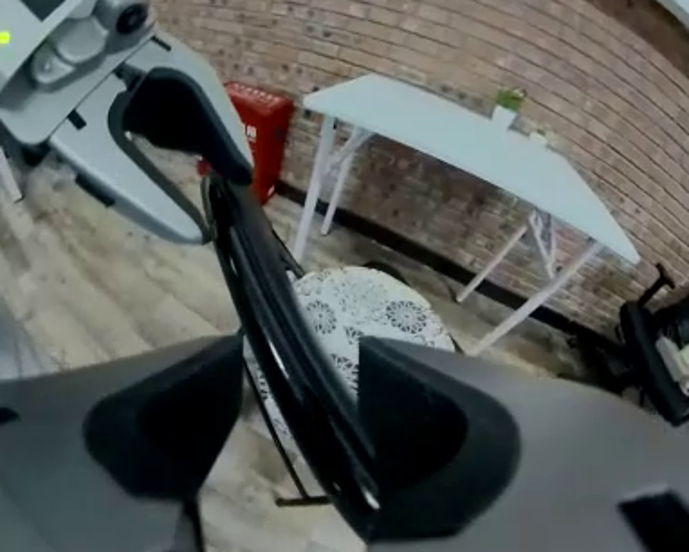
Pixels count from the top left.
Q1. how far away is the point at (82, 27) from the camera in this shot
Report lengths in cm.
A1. 5.4

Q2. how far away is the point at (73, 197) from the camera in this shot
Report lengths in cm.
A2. 88.5

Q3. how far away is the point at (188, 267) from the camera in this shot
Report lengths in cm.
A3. 96.1

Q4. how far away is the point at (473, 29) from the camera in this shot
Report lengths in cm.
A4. 65.0

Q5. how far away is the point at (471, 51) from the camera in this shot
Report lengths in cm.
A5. 70.4

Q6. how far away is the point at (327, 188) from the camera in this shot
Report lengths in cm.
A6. 128.8

